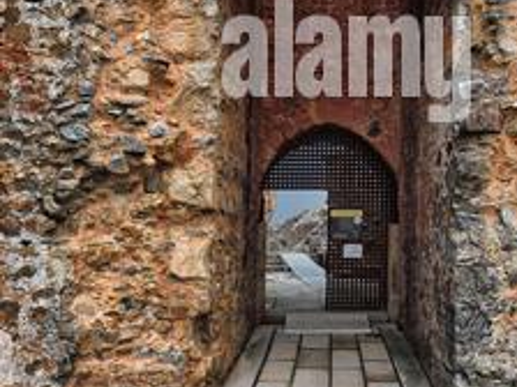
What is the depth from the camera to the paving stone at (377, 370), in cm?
485.2
